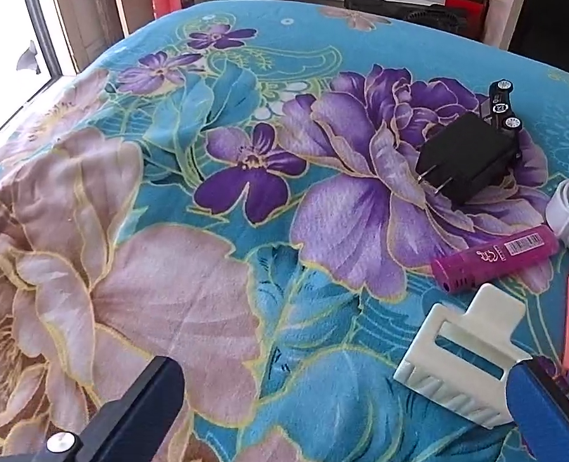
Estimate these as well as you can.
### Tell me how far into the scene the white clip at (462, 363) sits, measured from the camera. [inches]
About 5.0 inches.

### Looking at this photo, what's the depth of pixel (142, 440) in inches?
Close to 3.3 inches.

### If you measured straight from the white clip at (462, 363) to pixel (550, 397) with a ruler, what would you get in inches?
About 2.1 inches, straight-line.

